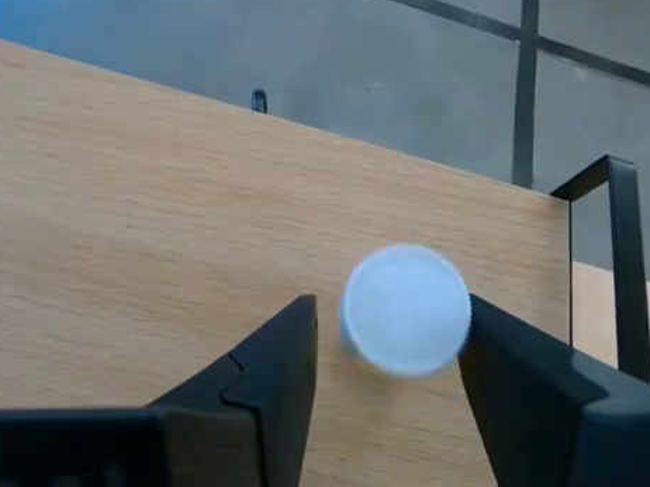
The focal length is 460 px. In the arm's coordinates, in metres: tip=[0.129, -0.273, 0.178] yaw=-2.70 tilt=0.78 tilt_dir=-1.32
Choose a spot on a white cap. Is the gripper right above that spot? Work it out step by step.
White cap: pixel (404, 304)
Going straight down, the gripper lands at: (393, 311)
Error right in the image ~ -0.005 m (measured in the arm's xy plane; from this camera angle, the point appears right of the landing spot)
Error up in the image ~ -0.004 m
Image right, in the arm's axes = (cos(yaw), sin(yaw)) = (cos(-2.70), sin(-2.70)) = (-0.904, -0.427)
Image up, in the arm's axes = (-sin(yaw), cos(yaw)) = (0.427, -0.904)
Move = error right * image right + error up * image up = -0.005 * (-0.904, -0.427) + (-0.004) * (0.427, -0.904) = (0.003, 0.006) m
New position = tip + move = (0.129, -0.273) + (0.003, 0.006) = (0.132, -0.267) m
Length of the move = sqrt(0.003**2 + 0.006**2) = 0.007 m
Lined up (within 0.02 m)? 0.007 < 0.02, so yes
